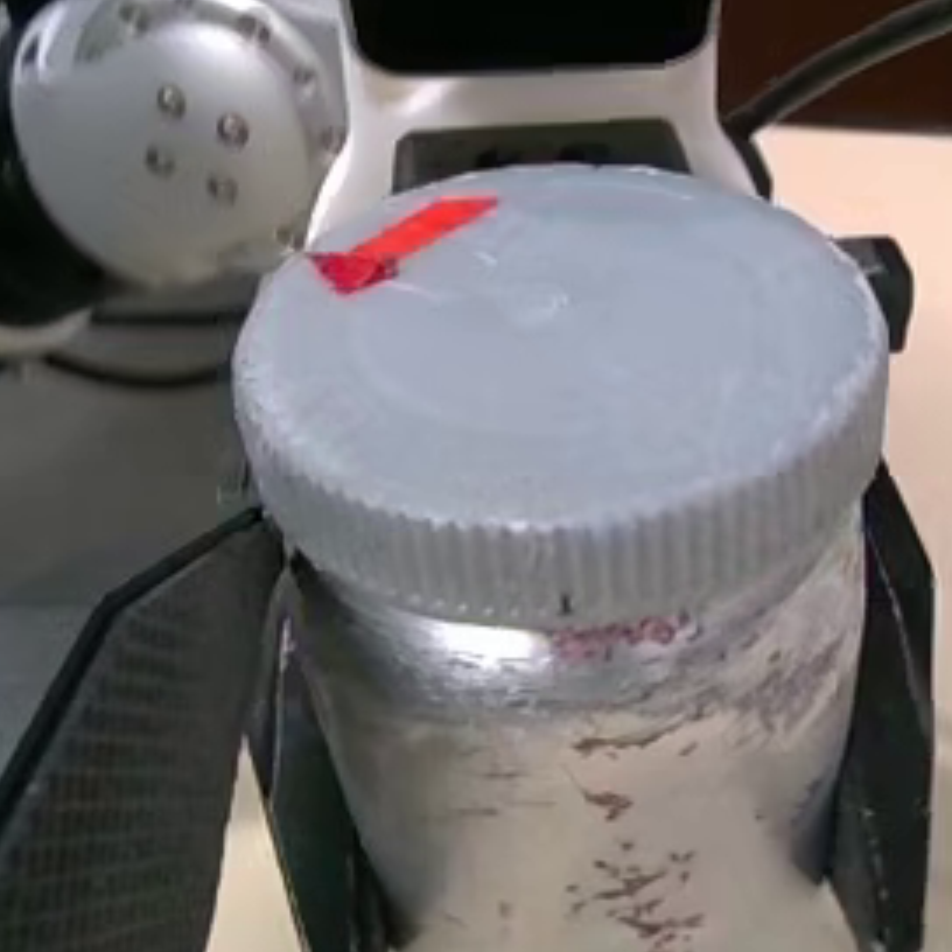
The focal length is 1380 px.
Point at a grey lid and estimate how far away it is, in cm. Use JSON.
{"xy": [600, 404], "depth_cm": 8.9}
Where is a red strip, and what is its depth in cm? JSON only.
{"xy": [351, 271], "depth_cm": 10.5}
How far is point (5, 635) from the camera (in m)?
0.072
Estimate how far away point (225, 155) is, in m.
0.248
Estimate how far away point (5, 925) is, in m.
0.060
